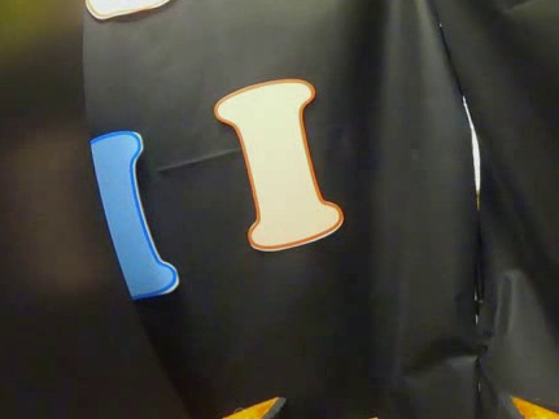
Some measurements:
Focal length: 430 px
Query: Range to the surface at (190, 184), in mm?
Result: 682 mm
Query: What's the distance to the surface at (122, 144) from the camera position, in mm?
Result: 629 mm
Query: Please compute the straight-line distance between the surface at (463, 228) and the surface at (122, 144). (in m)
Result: 0.602 m
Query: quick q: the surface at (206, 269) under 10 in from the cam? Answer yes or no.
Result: no
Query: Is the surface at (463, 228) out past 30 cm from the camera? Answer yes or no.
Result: yes
